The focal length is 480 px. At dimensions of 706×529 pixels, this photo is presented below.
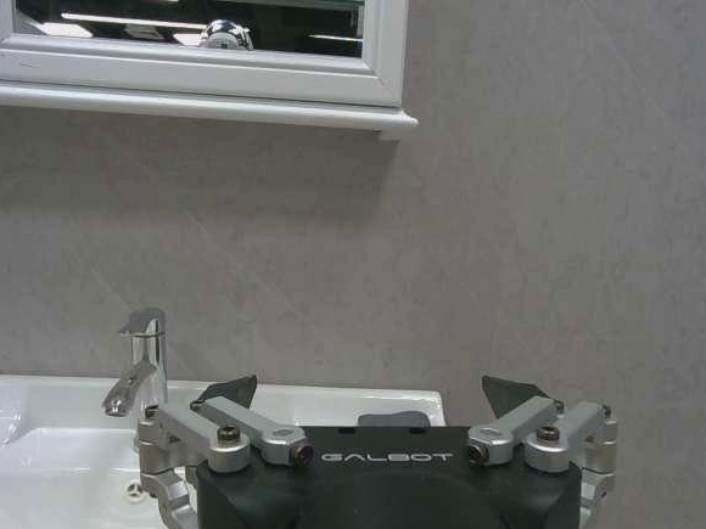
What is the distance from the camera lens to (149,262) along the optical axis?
2.167ft

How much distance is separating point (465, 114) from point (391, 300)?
282 millimetres

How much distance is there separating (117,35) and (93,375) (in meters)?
0.46

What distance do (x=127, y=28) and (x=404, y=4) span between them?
32.1 centimetres

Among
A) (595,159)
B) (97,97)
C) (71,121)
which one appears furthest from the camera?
(595,159)

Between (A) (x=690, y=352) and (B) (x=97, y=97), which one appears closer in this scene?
(B) (x=97, y=97)

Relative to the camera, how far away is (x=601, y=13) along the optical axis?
657mm

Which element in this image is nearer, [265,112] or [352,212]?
[265,112]

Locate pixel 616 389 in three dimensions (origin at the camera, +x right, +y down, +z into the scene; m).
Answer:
(0.413, 0.197, 0.738)

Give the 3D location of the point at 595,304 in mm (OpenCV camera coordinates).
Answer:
(366, 61, 716)

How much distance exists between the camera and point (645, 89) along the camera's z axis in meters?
0.68

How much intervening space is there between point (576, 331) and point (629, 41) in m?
0.42

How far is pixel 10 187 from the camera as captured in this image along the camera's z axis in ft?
2.08

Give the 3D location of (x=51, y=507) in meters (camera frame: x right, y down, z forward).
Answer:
(-0.366, 0.296, 0.558)

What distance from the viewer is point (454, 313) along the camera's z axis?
2.310 feet

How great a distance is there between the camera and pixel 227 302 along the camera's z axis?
0.68 metres

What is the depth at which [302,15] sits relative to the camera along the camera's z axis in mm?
564

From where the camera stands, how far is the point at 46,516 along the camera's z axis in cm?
55.5

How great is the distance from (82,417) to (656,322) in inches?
33.86

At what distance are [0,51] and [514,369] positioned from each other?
2.525ft

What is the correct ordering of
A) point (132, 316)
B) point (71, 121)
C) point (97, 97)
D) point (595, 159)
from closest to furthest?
point (97, 97) → point (132, 316) → point (71, 121) → point (595, 159)

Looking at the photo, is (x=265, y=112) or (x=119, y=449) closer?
(x=265, y=112)

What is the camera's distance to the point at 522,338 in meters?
0.72
